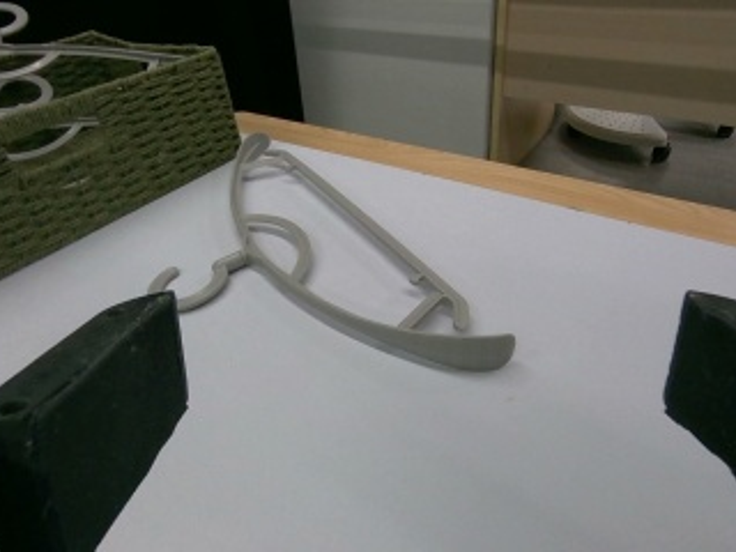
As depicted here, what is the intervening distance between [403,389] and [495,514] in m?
0.09

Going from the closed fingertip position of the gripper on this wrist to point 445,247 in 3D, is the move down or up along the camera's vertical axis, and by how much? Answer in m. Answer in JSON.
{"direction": "up", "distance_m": 0.030}

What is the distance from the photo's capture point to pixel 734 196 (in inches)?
59.26

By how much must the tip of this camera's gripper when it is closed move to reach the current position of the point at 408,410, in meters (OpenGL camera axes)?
(0.012, -0.071, -0.174)

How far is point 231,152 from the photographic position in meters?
0.58

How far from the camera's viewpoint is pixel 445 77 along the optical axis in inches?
60.27

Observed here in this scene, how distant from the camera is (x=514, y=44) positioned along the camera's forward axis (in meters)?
1.38

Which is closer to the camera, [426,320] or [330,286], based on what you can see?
[426,320]

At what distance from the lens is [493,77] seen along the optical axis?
1.46 m

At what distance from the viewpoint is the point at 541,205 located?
0.45 m

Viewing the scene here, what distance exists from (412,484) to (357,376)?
79mm

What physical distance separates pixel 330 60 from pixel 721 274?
1588 millimetres

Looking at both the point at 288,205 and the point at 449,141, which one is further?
the point at 449,141

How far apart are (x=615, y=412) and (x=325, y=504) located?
164 mm

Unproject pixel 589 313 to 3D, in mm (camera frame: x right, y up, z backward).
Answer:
(150, -26, -333)

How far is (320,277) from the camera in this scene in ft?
1.29

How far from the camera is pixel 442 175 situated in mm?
538

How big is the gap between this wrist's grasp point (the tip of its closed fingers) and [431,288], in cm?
25.9

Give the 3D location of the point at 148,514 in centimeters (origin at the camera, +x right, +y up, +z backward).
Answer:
(-11.0, -12.0, -25.2)

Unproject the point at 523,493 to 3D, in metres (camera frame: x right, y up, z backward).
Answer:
(0.076, -0.106, -0.241)

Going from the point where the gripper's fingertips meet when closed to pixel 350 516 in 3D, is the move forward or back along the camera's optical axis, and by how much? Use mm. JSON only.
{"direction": "forward", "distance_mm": 129}

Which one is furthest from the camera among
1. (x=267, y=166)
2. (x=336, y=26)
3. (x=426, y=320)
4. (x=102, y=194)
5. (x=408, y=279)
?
(x=336, y=26)

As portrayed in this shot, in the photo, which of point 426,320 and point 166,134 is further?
point 166,134

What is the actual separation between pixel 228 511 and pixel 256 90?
152.0 centimetres

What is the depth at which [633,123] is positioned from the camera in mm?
1732

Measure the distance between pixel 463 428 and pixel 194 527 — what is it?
0.14 meters

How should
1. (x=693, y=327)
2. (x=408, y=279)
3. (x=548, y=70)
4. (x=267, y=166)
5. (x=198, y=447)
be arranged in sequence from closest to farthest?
(x=693, y=327) < (x=198, y=447) < (x=408, y=279) < (x=267, y=166) < (x=548, y=70)
